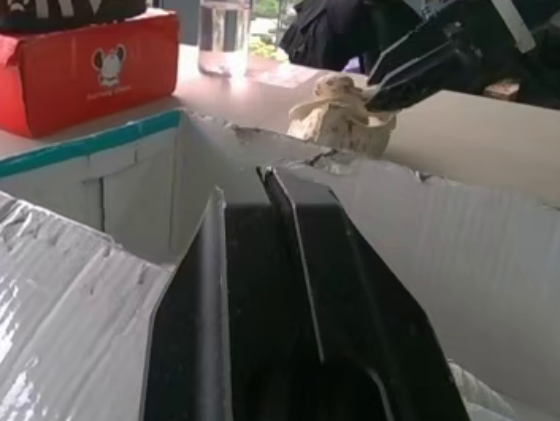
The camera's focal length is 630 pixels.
**Question:** How far away does the point at (559,323) sit from the point where this was shot, in mm?
**Answer:** It's about 270 mm away.

**Question:** Who's farther from the camera here, the bottle or the point at (91,78)?
**Answer:** The bottle, I'd say.

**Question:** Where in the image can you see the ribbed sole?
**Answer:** I don't see the ribbed sole anywhere in the frame.

